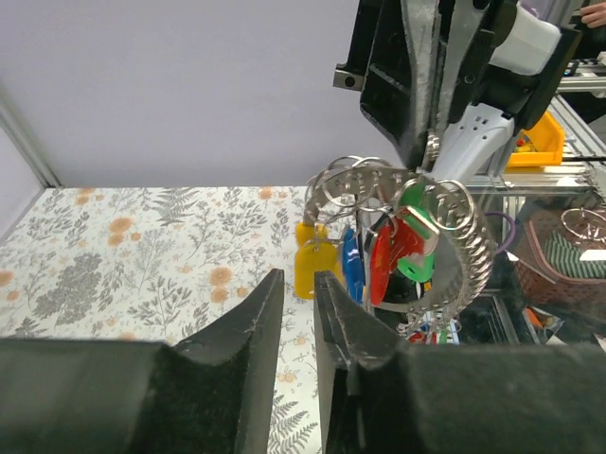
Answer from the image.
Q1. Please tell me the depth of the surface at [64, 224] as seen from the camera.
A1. 75.4 centimetres

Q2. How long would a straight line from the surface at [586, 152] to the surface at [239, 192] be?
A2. 81.1 centimetres

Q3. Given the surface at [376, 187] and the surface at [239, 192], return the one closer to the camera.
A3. the surface at [376, 187]

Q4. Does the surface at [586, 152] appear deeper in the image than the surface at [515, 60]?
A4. yes

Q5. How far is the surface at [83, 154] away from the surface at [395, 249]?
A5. 88.4 centimetres

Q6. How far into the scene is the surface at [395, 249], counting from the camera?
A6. 15.3 centimetres

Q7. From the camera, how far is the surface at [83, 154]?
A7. 82.8 centimetres

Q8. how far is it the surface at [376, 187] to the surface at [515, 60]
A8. 38.2 centimetres

